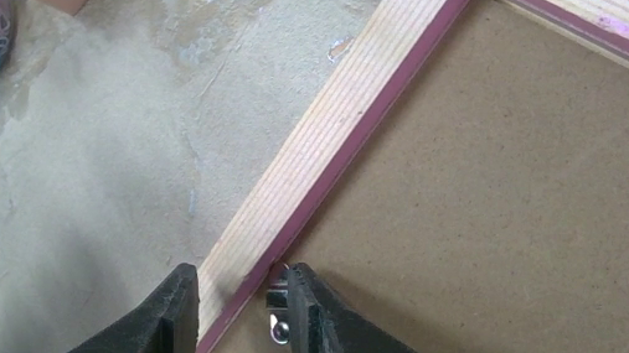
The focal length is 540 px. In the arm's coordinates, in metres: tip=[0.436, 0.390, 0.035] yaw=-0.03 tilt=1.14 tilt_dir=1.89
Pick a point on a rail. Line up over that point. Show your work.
Rail: pixel (359, 86)
Going straight down, the gripper lands at: (258, 273)
Error right in the image ≈ 0.033 m
Error up in the image ≈ 0.049 m
Image right, in the arm's axes = (cos(yaw), sin(yaw)) = (cos(-0.03), sin(-0.03)) = (1.000, -0.030)
Image up, in the arm's axes = (-sin(yaw), cos(yaw)) = (0.030, 1.000)
Move = error right * image right + error up * image up = 0.033 * (1.000, -0.030) + 0.049 * (0.030, 1.000) = (0.034, 0.048) m
New position = tip + move = (0.436, 0.390) + (0.034, 0.048) = (0.470, 0.438) m
Length of the move = sqrt(0.034^2 + 0.048^2) = 0.059 m
Lined up to begin with (within 0.02 m)? 0.059 >= 0.02, so no
